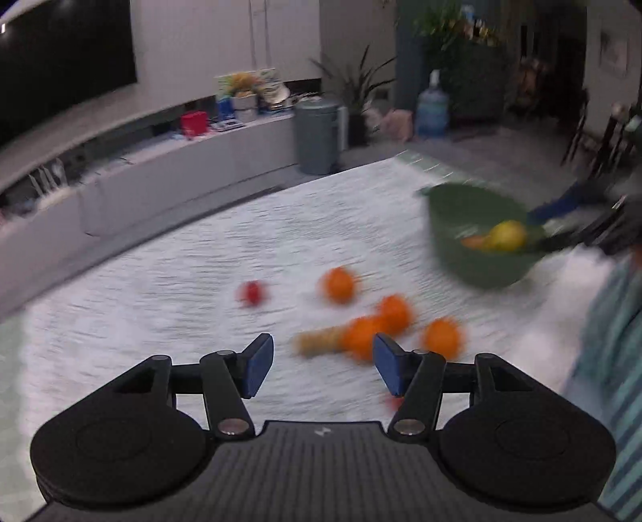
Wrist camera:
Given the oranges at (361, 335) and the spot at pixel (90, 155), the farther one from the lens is the spot at pixel (90, 155).
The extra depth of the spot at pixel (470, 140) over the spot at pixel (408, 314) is 194.4 cm.
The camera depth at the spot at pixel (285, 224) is 49.9 cm.
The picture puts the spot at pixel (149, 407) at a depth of 6.0 cm.
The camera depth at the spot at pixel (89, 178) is 112.3 cm.
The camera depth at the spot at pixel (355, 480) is 4.5 cm.
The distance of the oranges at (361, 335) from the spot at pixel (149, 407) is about 23.8 cm.
